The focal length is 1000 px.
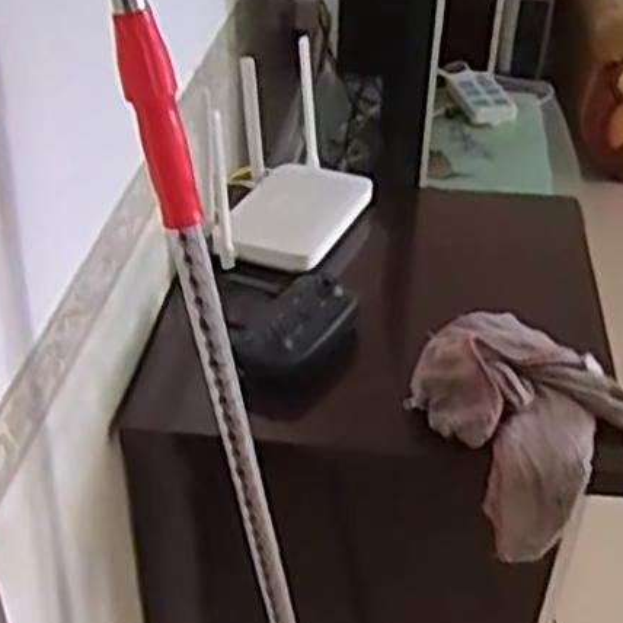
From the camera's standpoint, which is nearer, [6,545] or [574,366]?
[6,545]

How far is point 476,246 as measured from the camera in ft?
4.10

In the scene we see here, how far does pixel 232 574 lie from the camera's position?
1.24 m

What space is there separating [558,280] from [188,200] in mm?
727

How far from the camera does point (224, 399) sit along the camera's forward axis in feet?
2.25

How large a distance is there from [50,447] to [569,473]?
1.362ft

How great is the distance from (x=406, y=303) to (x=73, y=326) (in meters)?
0.60

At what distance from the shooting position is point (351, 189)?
116.5 centimetres

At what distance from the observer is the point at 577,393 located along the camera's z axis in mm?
886

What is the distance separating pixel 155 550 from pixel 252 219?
448 mm

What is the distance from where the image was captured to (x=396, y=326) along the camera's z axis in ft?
4.24

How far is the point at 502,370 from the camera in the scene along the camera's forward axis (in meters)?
0.88

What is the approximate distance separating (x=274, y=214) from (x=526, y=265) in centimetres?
32.2

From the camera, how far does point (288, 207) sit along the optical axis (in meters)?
1.15

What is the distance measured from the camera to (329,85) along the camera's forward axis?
8.156 ft

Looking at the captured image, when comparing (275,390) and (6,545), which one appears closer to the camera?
(6,545)

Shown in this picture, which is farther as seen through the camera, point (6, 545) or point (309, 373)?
point (309, 373)

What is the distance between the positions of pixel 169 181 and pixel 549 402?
42.1 centimetres

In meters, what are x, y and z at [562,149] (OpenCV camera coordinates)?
(0.581, -0.369, 2.420)

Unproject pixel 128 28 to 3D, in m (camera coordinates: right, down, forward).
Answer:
(-0.103, -0.156, 0.580)

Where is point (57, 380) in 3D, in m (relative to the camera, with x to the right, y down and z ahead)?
(-0.185, 0.051, 0.721)
